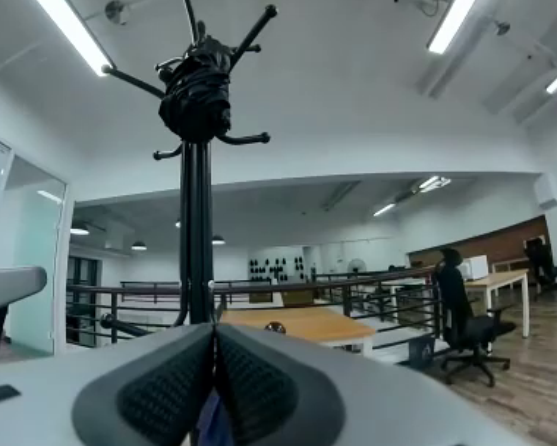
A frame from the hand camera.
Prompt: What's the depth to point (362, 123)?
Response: 282.6 cm.

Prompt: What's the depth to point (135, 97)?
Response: 228.8 cm.

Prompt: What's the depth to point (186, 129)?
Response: 25.3 cm.

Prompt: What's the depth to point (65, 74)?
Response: 138.6 cm.

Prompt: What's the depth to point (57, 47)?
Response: 109.3 cm.

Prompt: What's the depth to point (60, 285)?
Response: 190.8 cm.

